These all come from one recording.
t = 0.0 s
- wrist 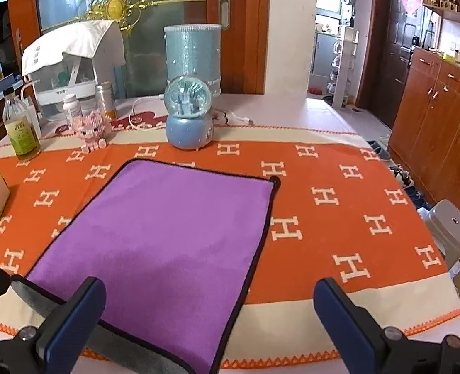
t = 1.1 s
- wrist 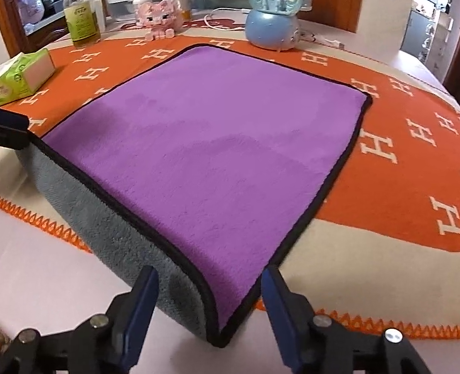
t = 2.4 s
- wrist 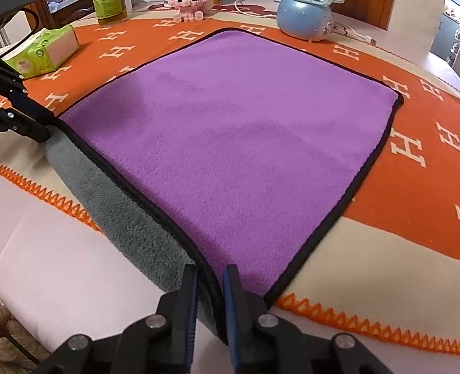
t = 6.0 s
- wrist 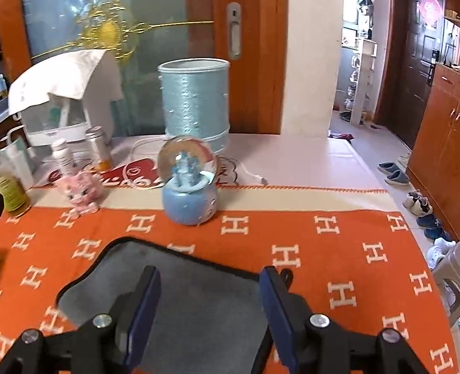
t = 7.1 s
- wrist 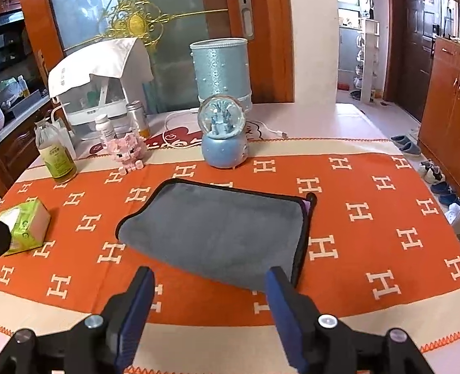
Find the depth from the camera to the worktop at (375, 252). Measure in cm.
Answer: around 34.9 cm
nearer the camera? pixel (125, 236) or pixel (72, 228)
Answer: pixel (125, 236)
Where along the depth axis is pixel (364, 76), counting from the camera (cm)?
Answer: around 252.7 cm
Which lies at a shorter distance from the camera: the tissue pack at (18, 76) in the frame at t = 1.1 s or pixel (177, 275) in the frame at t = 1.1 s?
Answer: pixel (177, 275) in the frame at t = 1.1 s
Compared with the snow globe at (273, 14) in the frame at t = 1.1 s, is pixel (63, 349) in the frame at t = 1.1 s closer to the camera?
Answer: yes
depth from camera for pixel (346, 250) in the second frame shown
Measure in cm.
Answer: around 16.9 cm
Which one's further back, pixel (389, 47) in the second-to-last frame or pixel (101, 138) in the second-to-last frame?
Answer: pixel (389, 47) in the second-to-last frame
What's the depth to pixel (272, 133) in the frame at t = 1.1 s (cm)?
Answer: around 24.0 cm
